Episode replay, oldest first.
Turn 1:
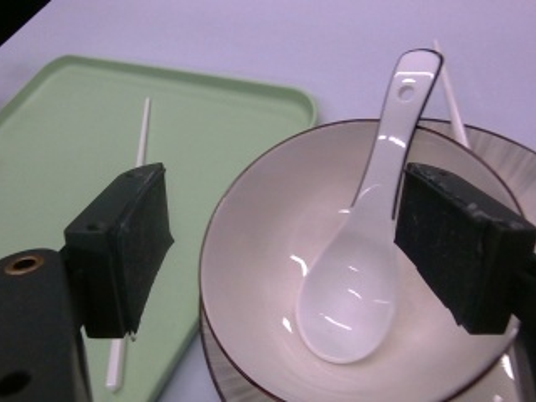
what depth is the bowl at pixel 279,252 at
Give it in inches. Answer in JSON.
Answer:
{"estimate_in": 6.9}
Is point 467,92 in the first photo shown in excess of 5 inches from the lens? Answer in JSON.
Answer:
{"estimate": true}
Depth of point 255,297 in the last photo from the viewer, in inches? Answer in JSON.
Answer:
{"estimate_in": 6.3}
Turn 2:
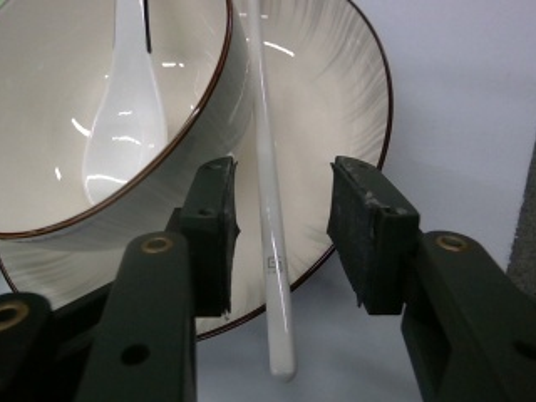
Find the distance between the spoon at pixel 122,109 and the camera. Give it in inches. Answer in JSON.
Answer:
{"estimate_in": 5.8}
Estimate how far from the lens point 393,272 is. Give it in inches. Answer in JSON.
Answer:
{"estimate_in": 3.1}
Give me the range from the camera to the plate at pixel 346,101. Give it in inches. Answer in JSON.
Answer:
{"estimate_in": 6.0}
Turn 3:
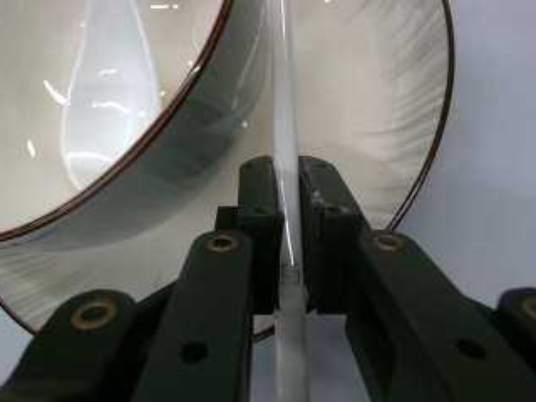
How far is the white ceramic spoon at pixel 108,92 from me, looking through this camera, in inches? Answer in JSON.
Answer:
{"estimate_in": 4.7}
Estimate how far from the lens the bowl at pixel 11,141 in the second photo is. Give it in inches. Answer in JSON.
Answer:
{"estimate_in": 5.6}
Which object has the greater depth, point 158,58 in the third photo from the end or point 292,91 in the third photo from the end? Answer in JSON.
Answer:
{"estimate": "point 158,58 in the third photo from the end"}
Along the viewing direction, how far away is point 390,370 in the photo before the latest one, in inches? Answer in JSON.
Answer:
{"estimate_in": 4.9}
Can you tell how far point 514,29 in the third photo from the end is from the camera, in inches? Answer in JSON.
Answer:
{"estimate_in": 9.9}
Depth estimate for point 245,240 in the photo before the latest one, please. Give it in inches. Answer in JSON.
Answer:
{"estimate_in": 5.7}
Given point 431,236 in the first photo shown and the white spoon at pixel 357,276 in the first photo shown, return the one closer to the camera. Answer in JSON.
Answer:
{"estimate": "point 431,236 in the first photo shown"}
